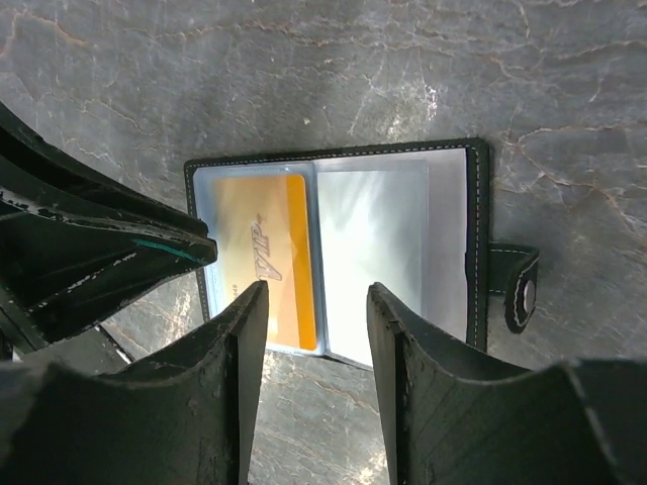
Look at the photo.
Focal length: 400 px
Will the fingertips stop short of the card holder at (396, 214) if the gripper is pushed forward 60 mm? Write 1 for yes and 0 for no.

0

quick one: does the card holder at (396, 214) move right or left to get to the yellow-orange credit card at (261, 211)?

left

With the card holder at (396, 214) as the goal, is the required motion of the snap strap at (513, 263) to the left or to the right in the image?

left

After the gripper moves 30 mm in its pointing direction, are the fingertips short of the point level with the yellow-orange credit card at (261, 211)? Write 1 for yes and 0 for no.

1

